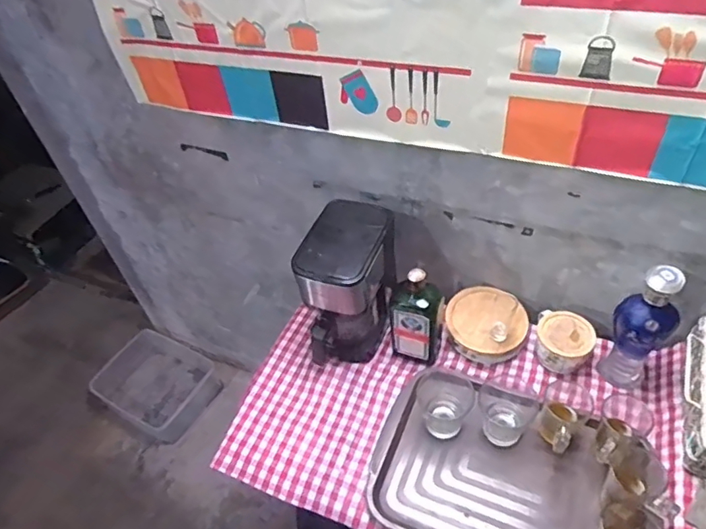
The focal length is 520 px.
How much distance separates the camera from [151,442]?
1656mm

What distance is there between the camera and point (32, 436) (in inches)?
68.17

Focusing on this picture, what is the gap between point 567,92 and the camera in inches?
28.39

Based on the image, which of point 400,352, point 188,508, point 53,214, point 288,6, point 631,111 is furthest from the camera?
point 53,214

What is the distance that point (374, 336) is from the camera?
100.8 centimetres

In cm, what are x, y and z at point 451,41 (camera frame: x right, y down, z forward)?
(14.2, -32.0, 74.7)

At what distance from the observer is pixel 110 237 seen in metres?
1.445

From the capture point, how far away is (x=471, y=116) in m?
0.806

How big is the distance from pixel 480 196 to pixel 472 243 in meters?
0.129

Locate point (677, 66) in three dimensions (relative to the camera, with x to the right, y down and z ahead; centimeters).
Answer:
(40.4, -24.6, 64.7)

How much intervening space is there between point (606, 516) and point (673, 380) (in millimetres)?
314

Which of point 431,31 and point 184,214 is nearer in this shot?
point 431,31

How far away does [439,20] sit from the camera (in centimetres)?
72.8

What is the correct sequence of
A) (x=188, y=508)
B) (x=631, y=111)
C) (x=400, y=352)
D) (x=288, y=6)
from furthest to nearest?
(x=188, y=508) > (x=400, y=352) > (x=288, y=6) > (x=631, y=111)

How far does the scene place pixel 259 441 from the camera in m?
0.929

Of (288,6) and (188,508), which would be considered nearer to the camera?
(288,6)

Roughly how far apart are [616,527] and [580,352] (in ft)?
0.955

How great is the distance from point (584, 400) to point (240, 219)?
835mm

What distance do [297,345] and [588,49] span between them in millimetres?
723

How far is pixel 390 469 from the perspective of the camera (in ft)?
2.827

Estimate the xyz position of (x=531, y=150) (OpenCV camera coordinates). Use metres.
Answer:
(0.279, -0.178, 0.813)

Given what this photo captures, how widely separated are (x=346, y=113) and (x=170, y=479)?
127.6 cm

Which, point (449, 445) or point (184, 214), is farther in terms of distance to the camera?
point (184, 214)
